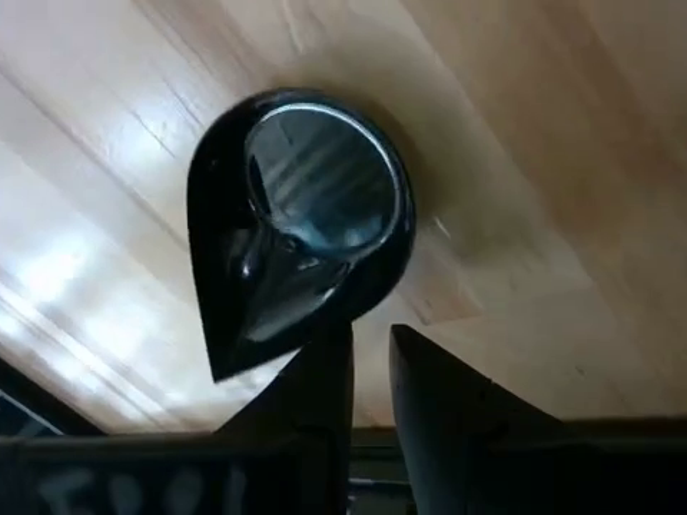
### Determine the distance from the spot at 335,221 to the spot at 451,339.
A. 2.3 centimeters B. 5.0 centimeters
B

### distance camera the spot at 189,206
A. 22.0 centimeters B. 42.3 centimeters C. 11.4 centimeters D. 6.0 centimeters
C

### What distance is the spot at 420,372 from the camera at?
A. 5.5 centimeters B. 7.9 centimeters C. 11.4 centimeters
B

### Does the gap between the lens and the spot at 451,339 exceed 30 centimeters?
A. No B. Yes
A

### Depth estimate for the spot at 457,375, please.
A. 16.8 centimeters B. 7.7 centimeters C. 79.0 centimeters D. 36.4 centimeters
B

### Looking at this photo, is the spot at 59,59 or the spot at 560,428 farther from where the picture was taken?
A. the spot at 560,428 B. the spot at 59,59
B

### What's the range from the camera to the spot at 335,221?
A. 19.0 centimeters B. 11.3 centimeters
B

